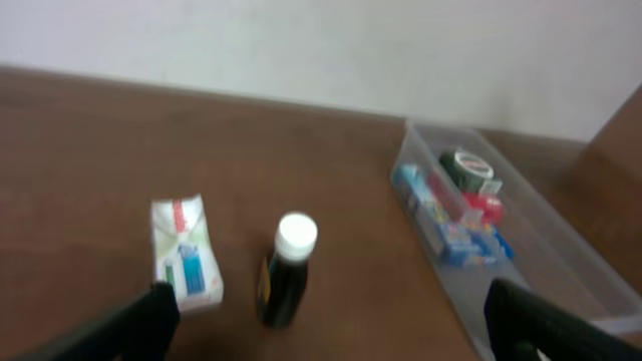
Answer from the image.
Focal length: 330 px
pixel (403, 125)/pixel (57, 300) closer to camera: Pixel (57, 300).
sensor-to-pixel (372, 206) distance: 459 mm.
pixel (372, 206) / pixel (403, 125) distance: 289 mm.
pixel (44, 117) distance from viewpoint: 429 mm.
